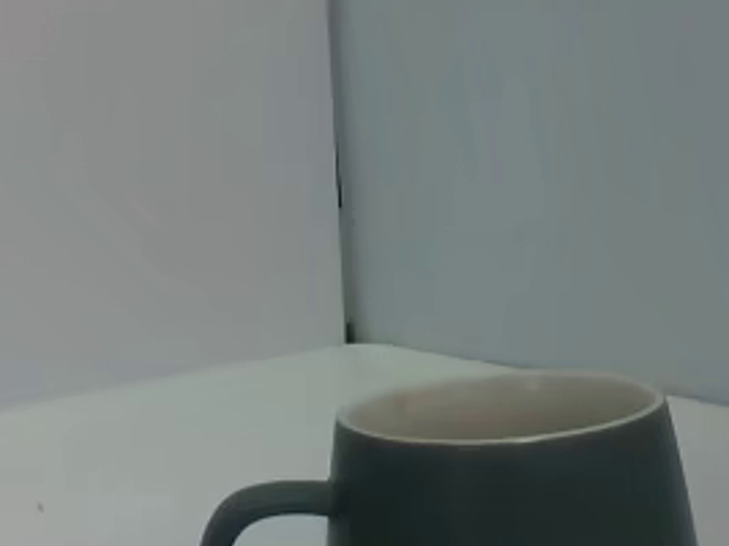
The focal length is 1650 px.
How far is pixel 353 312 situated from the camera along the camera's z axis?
1005mm

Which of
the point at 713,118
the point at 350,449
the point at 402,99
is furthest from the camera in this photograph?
the point at 402,99

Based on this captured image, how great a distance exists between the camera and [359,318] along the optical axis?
3.281 ft

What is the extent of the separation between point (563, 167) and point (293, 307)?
21.9cm

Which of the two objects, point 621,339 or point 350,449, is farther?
point 621,339

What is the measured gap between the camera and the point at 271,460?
2.389 ft

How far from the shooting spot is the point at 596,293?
0.823 metres

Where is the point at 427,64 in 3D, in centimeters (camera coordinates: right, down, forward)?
(3.5, -11.5, 91.4)

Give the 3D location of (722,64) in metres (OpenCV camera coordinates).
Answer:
(0.158, -0.092, 0.736)

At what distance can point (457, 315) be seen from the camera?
919 millimetres

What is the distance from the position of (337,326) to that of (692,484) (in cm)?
39.3

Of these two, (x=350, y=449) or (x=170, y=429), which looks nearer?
(x=350, y=449)

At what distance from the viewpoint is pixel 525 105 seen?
2.783ft

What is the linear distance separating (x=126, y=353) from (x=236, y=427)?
0.134 m

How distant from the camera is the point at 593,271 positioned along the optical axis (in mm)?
823

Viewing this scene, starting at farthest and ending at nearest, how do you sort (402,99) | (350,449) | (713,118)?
(402,99), (713,118), (350,449)

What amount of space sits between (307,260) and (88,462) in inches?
10.67

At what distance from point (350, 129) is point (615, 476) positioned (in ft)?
2.049

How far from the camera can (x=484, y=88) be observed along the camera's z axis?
2.874 feet

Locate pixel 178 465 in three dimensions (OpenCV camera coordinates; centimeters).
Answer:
(-8.2, 8.5, 72.9)

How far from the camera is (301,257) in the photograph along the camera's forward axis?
0.981 meters

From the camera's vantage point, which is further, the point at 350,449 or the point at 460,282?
the point at 460,282

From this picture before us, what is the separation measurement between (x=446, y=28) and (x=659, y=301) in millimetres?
206
